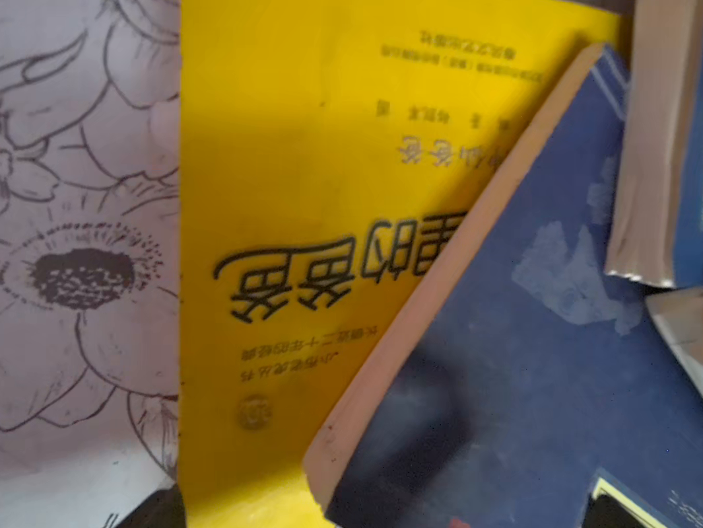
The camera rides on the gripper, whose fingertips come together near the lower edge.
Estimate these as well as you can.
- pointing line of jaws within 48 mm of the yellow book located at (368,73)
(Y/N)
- N.
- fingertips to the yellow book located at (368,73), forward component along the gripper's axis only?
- That'd be 5.3 cm.
